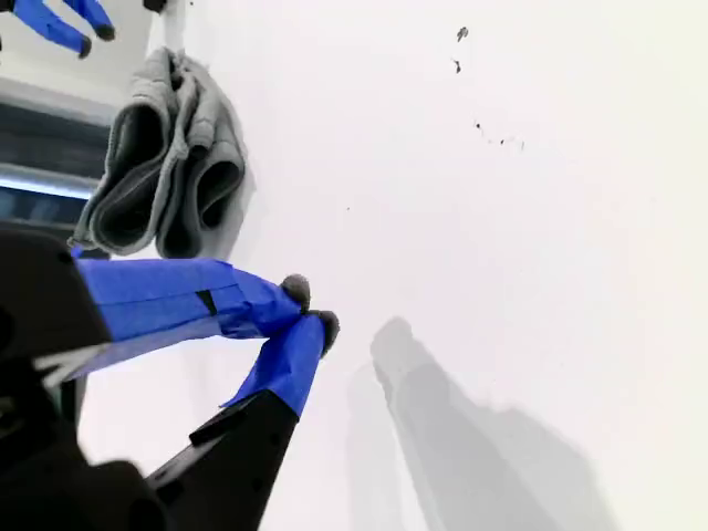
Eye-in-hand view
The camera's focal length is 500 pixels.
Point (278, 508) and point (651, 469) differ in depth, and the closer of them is point (651, 469).
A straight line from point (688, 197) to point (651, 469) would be 5 centimetres long.
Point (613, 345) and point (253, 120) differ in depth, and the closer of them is point (613, 345).
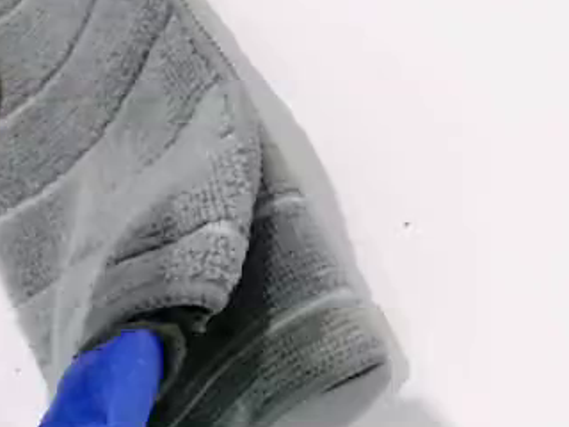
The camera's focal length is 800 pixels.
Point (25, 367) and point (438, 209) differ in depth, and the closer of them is point (438, 209).
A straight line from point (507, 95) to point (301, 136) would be 5 centimetres long.
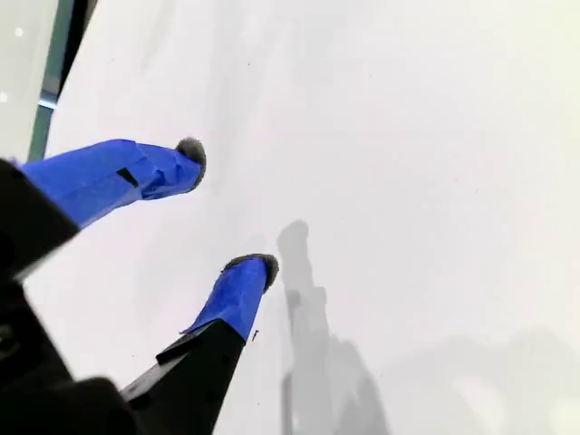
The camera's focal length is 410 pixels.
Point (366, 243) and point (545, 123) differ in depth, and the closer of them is point (545, 123).
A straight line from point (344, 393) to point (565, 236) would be 8 centimetres long.
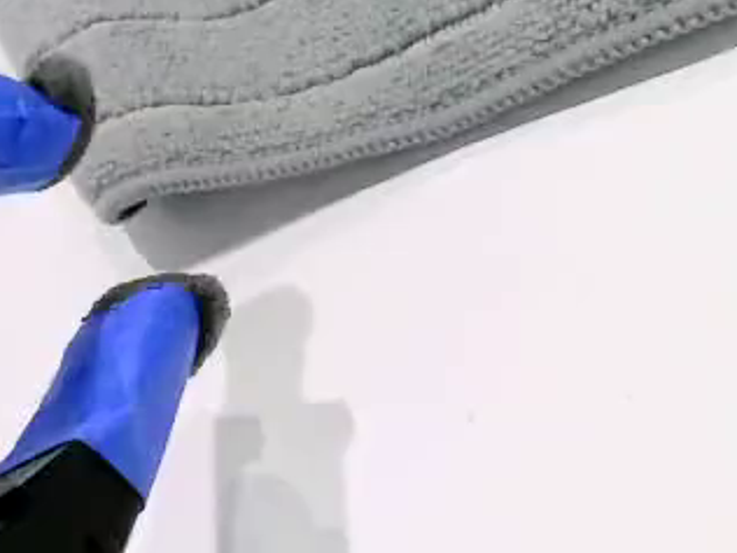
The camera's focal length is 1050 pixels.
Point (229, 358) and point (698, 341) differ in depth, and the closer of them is point (698, 341).
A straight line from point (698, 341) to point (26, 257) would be 13 centimetres long.
